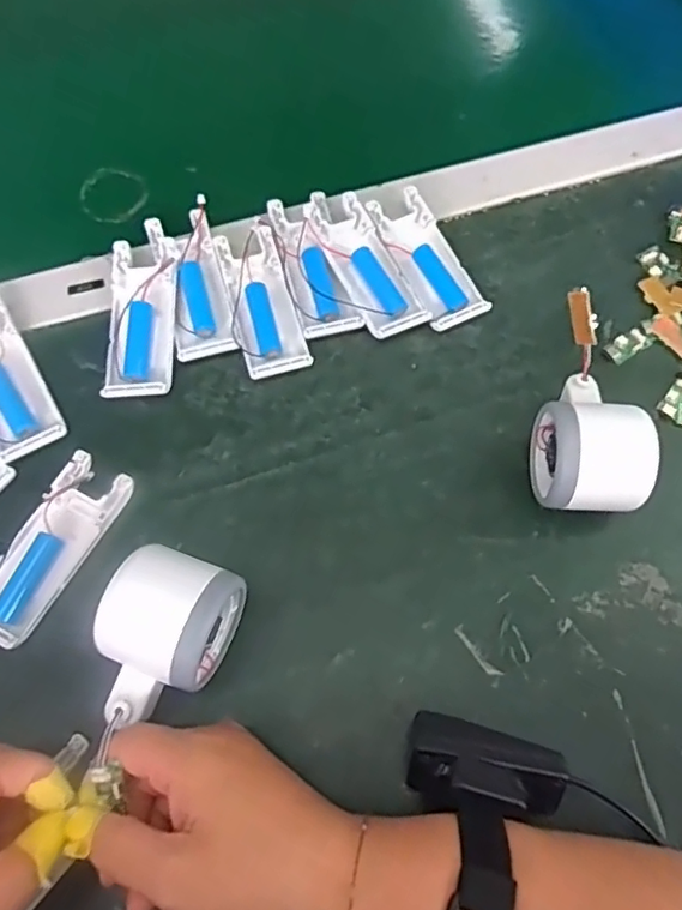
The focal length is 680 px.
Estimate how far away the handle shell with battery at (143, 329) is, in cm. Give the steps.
Opposite edges: (125, 241), (115, 399)
True size ≈ 9.8 cm
Size in pixels = √((125 − 115)² + (399 − 241)²) = 158 px
Depth = focal length × true size / size in pixels = 680 × 9.8 / 158 = 42.2 cm
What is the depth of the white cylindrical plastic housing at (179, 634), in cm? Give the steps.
Opposite edges: (145, 545), (145, 720)
True size ≈ 8.5 cm
Size in pixels = 720 − 545 = 175 px
Depth = focal length × true size / size in pixels = 680 × 8.5 / 175 = 33.0 cm
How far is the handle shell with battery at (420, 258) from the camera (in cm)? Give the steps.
Opposite edges: (404, 187), (478, 316)
True size ≈ 9.9 cm
Size in pixels = √((478 − 404)² + (316 − 187)²) = 149 px
Depth = focal length × true size / size in pixels = 680 × 9.9 / 149 = 45.2 cm
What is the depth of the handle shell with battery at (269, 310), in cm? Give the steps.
Opposite edges: (254, 222), (301, 368)
True size ≈ 9.8 cm
Size in pixels = √((301 − 254)² + (368 − 222)²) = 153 px
Depth = focal length × true size / size in pixels = 680 × 9.8 / 153 = 43.6 cm
